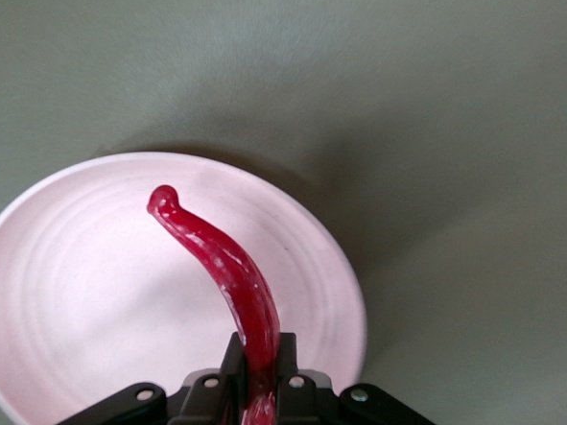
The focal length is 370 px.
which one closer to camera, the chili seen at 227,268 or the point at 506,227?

chili seen at 227,268

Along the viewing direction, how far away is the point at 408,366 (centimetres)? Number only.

22.8

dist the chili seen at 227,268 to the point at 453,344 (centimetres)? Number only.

16.6

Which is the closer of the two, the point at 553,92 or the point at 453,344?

point at 553,92

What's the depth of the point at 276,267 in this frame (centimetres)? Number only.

19.5

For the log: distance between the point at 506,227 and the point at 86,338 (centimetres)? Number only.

24.0

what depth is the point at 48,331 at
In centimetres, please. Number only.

20.0

